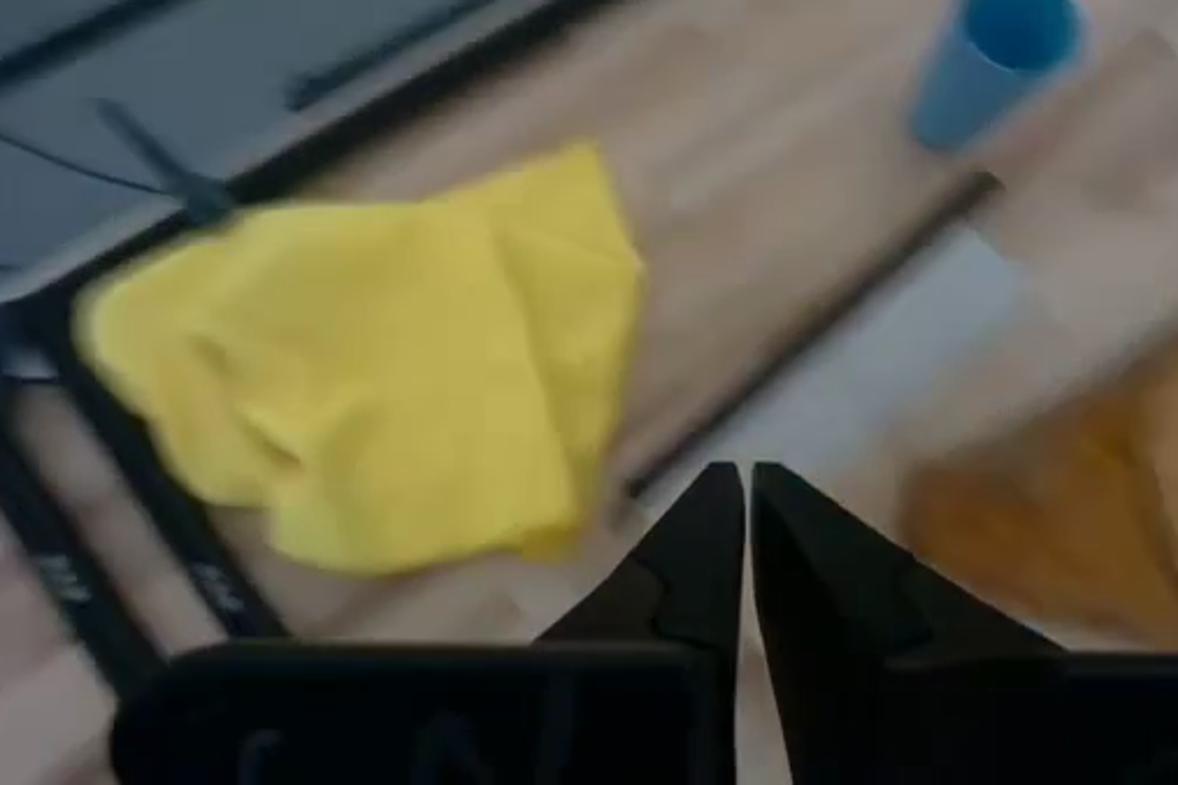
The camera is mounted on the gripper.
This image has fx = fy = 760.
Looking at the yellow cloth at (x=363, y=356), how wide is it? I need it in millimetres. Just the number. 267
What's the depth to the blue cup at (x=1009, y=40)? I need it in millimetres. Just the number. 484
